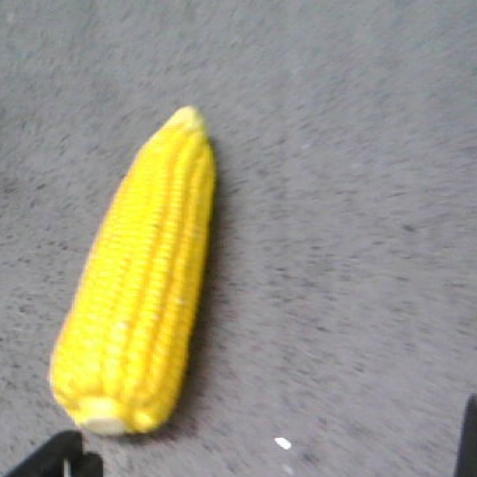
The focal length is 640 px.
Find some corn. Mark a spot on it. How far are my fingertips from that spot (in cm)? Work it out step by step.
Where the fingertips would meet: pixel (279, 472), depth ≈ 11.7 cm
Corn: pixel (119, 357), depth ≈ 23.7 cm
Forward = object depth − fingertip depth = 23.7 − 11.7 = 12.0 cm
Right of the fingertips ≈ -5.6 cm
Down from the fingertips ≈ -0.9 cm
Distance = √(forward² + right² + down²) = √(12.0² + (-5.6)² + (-0.9)²) = 13.3 cm
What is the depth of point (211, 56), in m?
0.425
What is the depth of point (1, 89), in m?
0.404
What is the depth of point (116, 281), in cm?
25.5
